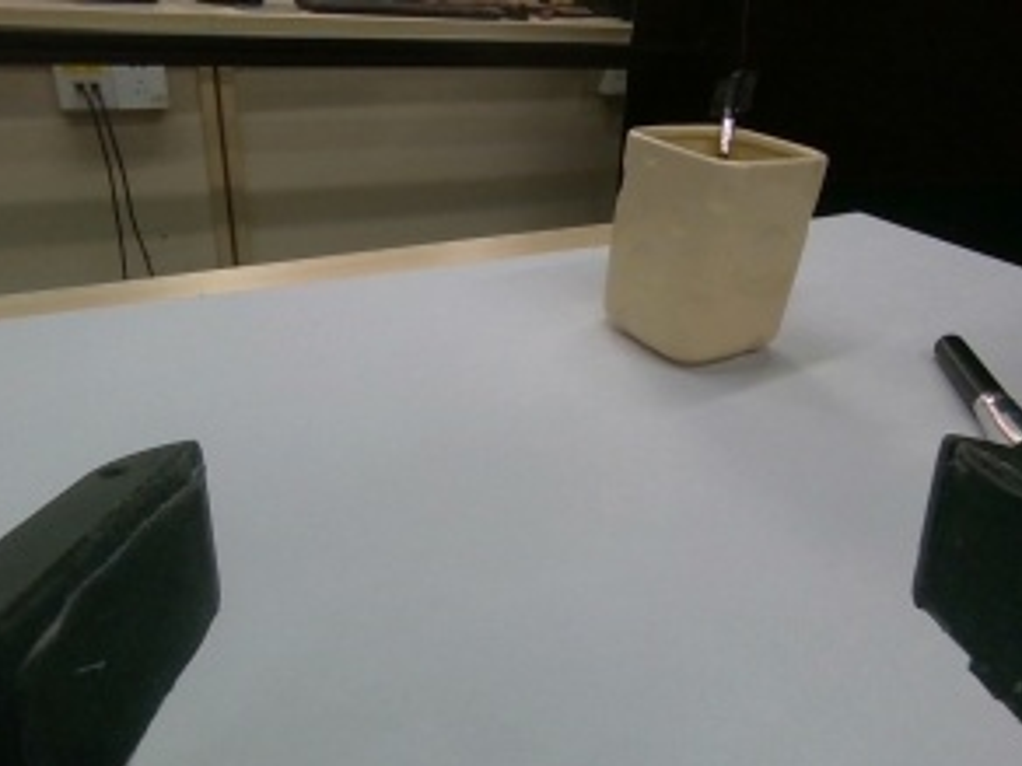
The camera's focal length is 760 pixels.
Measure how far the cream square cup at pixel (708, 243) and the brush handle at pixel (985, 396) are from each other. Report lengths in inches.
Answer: Roughly 6.2 inches.
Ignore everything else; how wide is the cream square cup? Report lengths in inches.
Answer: Close to 3.9 inches.
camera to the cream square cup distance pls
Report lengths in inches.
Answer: Looks like 14.5 inches.
